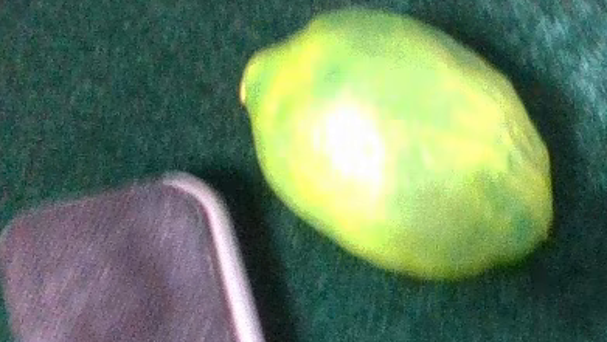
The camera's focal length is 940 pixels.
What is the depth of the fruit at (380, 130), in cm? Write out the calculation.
True span ≈ 8.8 cm
Edge pixels: (264, 50), (540, 241)
Span in pixels = √((540 - 264)² + (241 - 50)²) = 336 px
Distance from the camera = focal length × true span / span in pixels = 940 × 8.8 / 336 = 24.6 cm
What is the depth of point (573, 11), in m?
0.29
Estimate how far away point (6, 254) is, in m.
0.25
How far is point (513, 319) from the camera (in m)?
0.28
